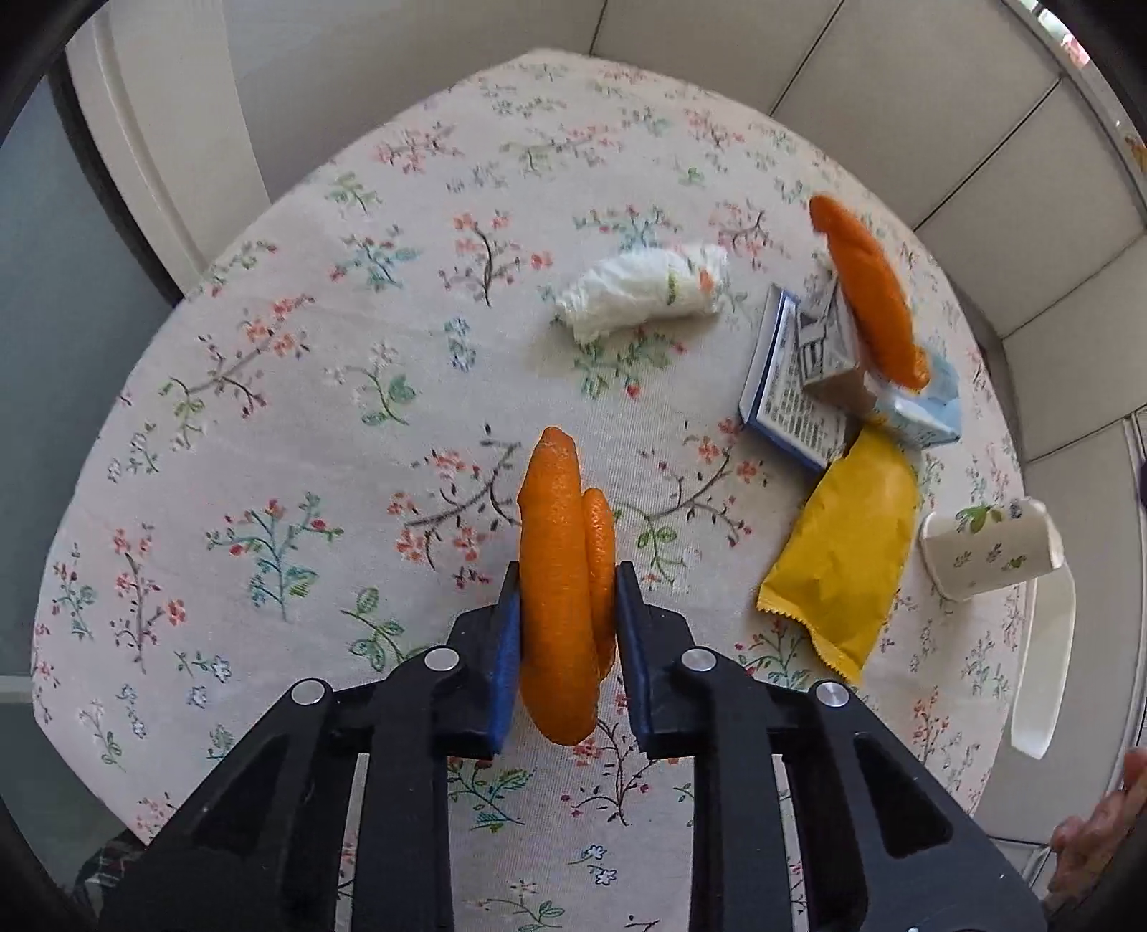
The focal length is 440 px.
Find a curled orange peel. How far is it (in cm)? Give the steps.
Position in the image: (556, 574)
Endpoints: (520, 587), (589, 586)
Apparent size = sqrt((589 - 520)**2 + (587 - 586)**2) = 69 px
Physical size ~ 1.6 cm
Depth = focal length * physical size / apparent size = 440 * 1.6 / 69 = 10.2 cm
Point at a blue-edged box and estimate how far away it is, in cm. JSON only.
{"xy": [786, 395], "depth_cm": 17.6}
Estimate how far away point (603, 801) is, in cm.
12.8
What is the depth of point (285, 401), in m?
0.143
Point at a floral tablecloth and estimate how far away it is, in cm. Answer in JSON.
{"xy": [287, 431], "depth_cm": 14.1}
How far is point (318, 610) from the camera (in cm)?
12.8
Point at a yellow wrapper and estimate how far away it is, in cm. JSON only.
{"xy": [843, 553], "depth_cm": 15.9}
